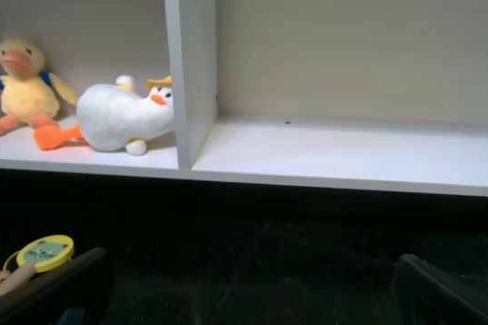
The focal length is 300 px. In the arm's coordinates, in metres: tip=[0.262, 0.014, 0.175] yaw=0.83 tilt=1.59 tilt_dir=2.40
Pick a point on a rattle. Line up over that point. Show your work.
Rattle: at (43, 255)
Going straight down, the gripper lands: below the picture
Error right in the picture ≈ -0.214 m
Error up in the picture ≈ 0.143 m
Picture right, in the arm's axes = (cos(yaw), sin(yaw)) = (cos(0.83), sin(0.83)) = (0.675, 0.738)
Picture up, in the arm's axes = (-sin(yaw), cos(yaw)) = (-0.738, 0.675)
Move = error right × picture right + error up × picture up = -0.214 × (0.675, 0.738) + 0.143 × (-0.738, 0.675) = (-0.250, -0.061) m
New position = tip + move = (0.262, 0.014) + (-0.250, -0.061) = (0.012, -0.047) m
Distance to move = √((-0.250)² + (-0.061)²) = 0.257 m
Lined up before moving (within 0.02 m)? 0.257 ≥ 0.02, so no
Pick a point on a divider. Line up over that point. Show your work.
Divider: at (192, 81)
Going straight down, the gripper lands: below the picture
Error right in the picture ≈ -0.067 m
Error up in the picture ≈ 0.229 m
Picture right, in the arm's axes = (cos(yaw), sin(yaw)) = (cos(0.83), sin(0.83)) = (0.675, 0.738)
Picture up, in the arm's axes = (-sin(yaw), cos(yaw)) = (-0.738, 0.675)
Move = error right × picture right + error up × picture up = -0.067 × (0.675, 0.738) + 0.229 × (-0.738, 0.675) = (-0.214, 0.105) m
New position = tip + move = (0.262, 0.014) + (-0.214, 0.105) = (0.048, 0.119) m
Distance to move = √((-0.214)² + 0.105²) = 0.238 m
Lined up before moving (within 0.02 m)? 0.238 ≥ 0.02, so no
